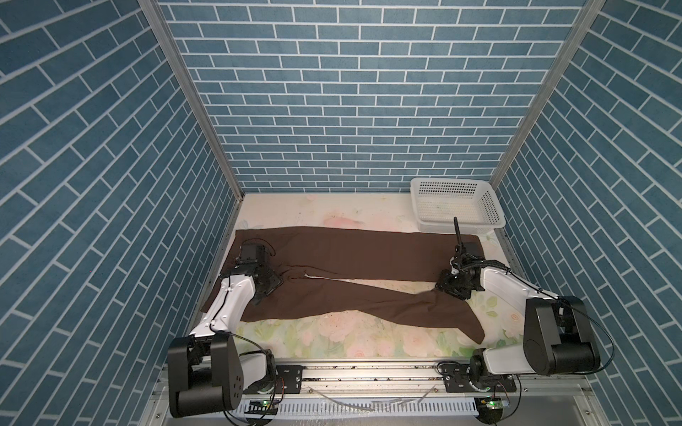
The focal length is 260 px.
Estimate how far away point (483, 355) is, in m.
0.660
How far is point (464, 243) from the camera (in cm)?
76.1
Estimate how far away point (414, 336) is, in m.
0.834
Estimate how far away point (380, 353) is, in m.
0.803
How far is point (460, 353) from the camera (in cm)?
80.5
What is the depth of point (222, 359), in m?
0.410
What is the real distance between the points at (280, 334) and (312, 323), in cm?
10.4
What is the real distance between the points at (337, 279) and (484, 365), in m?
0.508
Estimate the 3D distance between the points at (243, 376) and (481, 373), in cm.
57.8
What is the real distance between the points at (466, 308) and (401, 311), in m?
0.222
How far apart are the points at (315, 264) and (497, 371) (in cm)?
65.2
